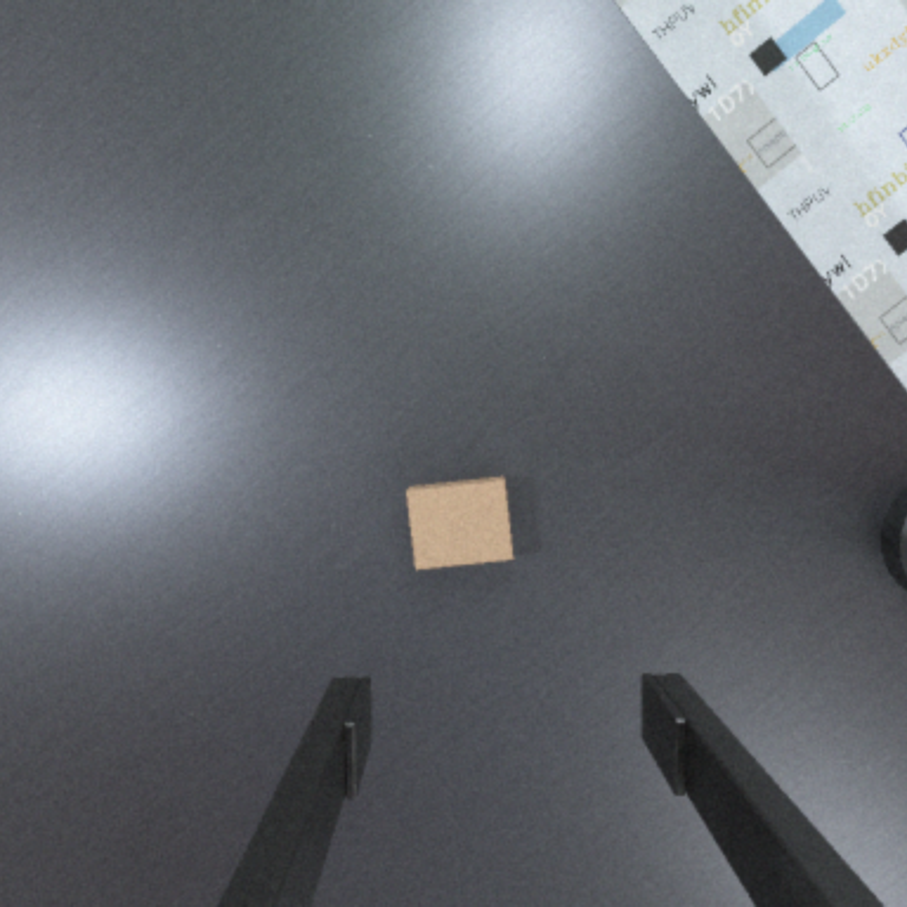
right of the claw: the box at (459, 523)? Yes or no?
no
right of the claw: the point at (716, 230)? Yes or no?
yes
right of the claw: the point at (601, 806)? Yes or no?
yes
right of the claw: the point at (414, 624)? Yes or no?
no
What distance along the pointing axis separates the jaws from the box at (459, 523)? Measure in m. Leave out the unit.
0.223
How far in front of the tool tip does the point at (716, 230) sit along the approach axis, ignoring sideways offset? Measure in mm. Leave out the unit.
239
